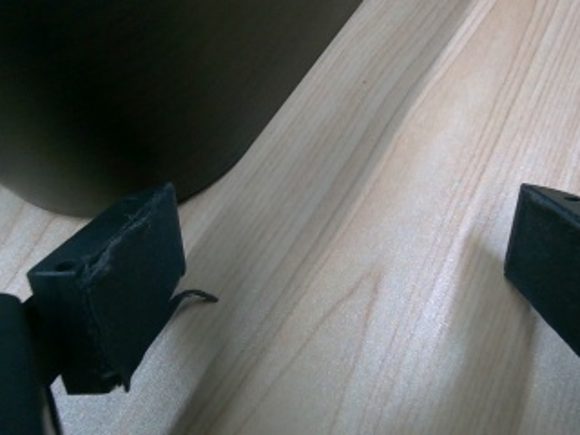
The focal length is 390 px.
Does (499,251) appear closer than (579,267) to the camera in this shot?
No

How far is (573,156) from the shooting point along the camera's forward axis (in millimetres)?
106

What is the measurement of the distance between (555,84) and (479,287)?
0.074 metres

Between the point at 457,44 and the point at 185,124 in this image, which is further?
the point at 457,44

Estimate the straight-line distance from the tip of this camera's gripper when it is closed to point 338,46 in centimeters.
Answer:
6.5

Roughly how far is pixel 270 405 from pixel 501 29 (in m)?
0.136

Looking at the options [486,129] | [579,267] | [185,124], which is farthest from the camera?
[486,129]

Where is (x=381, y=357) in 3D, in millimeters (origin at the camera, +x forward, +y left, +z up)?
(88, -21, -32)

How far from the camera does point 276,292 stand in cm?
9.6

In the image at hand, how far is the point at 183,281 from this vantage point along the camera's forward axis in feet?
0.323

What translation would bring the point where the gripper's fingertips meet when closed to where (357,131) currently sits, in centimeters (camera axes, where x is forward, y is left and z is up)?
(0.2, -0.1, 3.2)

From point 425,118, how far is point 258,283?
68 millimetres

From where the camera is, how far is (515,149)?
108 millimetres

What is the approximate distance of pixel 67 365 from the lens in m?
0.063

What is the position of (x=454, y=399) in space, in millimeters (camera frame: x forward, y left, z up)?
(83, -36, -40)

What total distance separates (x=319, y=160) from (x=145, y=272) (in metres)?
0.057

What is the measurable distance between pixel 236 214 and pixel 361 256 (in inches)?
1.35

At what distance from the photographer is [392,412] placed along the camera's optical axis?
0.083 metres

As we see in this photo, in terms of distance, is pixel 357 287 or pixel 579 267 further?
pixel 357 287

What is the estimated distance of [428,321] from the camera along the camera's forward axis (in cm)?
9.0

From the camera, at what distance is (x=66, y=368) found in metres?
0.063

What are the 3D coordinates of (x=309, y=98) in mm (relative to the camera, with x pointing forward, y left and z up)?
(119, -6, 36)

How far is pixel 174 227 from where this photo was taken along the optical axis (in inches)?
3.37

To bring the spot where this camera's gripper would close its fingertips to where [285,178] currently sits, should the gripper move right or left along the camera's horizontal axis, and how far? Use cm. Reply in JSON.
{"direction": "left", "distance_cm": 2.0}

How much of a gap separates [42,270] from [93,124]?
2.9 centimetres

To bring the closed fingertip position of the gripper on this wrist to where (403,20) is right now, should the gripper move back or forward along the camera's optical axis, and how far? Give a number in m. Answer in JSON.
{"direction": "forward", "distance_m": 0.020}

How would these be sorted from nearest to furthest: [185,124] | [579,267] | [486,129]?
1. [579,267]
2. [185,124]
3. [486,129]
